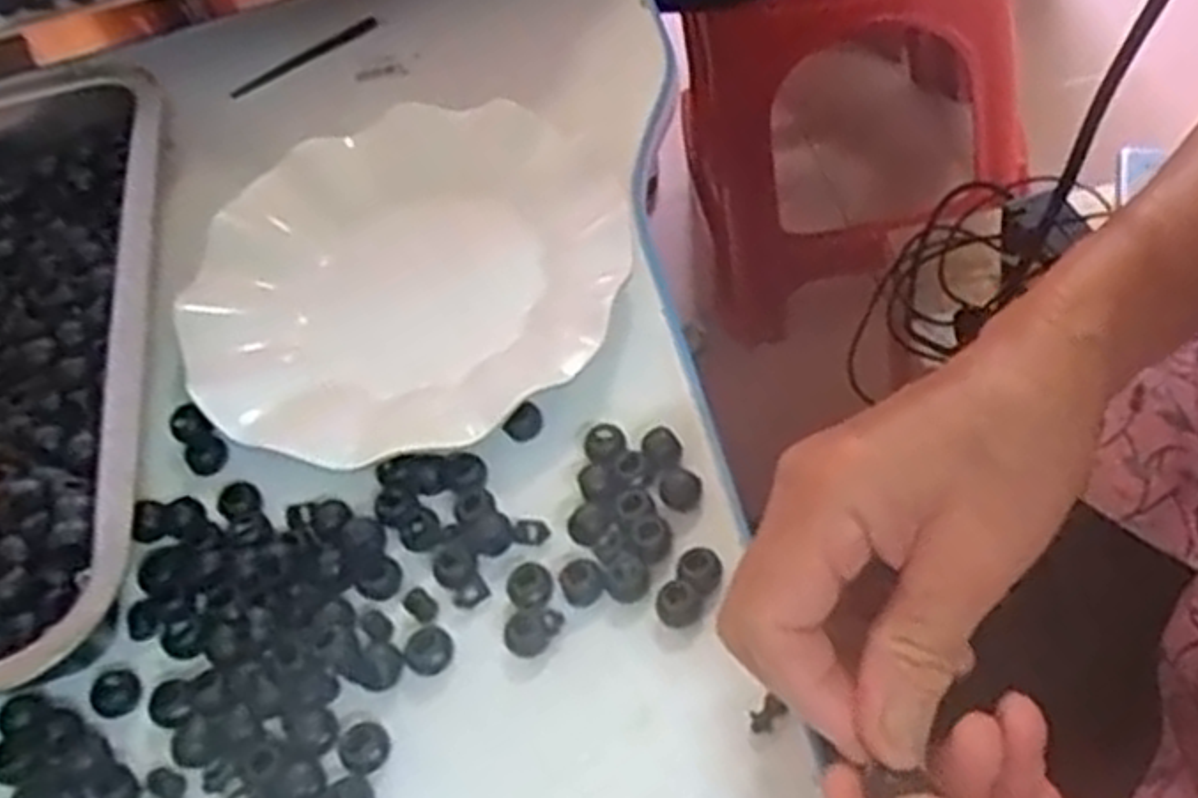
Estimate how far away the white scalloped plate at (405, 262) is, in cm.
50.0
